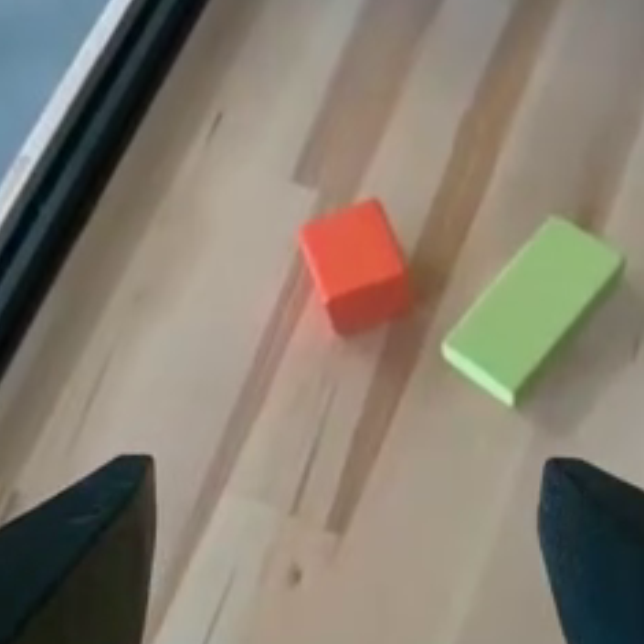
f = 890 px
[request] Imagine wiping the image blank with a sideways stroke beginning at the right border. Does the green bar vanish ahead of the centre point?
[reply] yes
[request] Should a planner that only sees the left half of the picture be able to grasp the green bar?
[reply] no
